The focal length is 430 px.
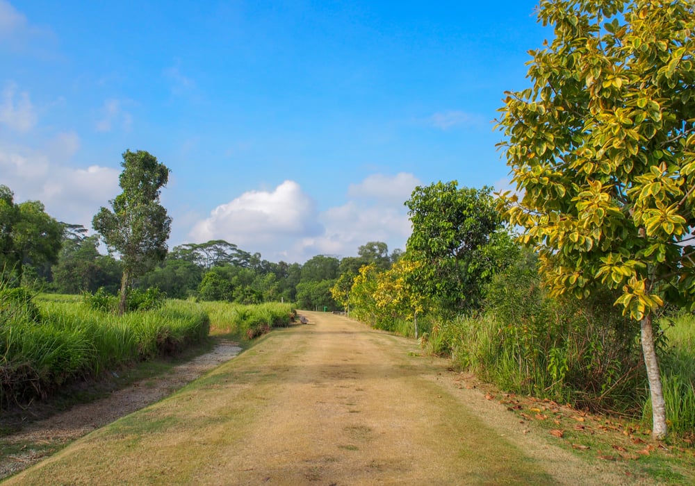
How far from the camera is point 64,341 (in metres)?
6.98

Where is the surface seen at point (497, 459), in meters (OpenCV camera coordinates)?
(1.40, 2.03, 3.99)

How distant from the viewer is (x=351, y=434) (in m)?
4.61

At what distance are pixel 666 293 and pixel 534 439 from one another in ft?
7.39

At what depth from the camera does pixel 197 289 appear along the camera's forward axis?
5172cm

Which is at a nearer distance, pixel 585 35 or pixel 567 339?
pixel 585 35

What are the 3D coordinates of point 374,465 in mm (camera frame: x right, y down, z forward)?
(242, 1961, 3756)

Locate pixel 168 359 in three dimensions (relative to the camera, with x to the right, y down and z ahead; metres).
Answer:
(-5.04, 3.28, 12.02)

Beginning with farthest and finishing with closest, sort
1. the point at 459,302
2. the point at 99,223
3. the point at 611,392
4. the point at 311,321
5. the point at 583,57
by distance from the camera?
the point at 311,321, the point at 99,223, the point at 459,302, the point at 611,392, the point at 583,57

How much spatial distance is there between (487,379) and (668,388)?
2957 millimetres

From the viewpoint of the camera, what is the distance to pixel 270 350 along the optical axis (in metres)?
12.0

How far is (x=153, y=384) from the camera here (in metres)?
9.04

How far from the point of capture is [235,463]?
375 centimetres

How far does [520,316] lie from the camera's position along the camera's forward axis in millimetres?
7176

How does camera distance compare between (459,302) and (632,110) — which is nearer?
(632,110)

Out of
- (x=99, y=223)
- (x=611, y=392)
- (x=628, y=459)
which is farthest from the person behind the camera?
(x=99, y=223)

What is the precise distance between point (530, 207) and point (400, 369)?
197 inches

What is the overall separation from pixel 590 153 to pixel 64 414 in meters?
7.91

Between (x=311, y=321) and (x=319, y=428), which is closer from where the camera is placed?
(x=319, y=428)

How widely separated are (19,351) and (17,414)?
833 millimetres

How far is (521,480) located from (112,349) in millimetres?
8544

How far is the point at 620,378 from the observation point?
20.1ft

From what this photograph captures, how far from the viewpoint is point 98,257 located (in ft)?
171
